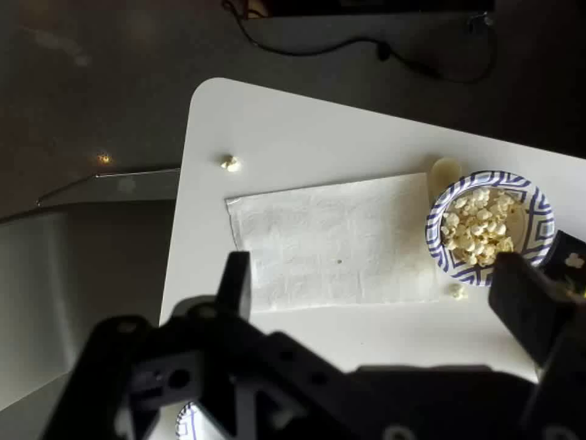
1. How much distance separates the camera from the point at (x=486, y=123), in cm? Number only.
129.1
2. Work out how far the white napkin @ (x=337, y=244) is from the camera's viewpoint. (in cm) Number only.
63.1
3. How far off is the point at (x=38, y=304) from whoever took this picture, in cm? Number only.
103.8
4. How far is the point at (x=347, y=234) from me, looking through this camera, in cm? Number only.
62.4
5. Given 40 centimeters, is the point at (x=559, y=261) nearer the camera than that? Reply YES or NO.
NO
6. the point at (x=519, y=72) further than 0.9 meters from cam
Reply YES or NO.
YES
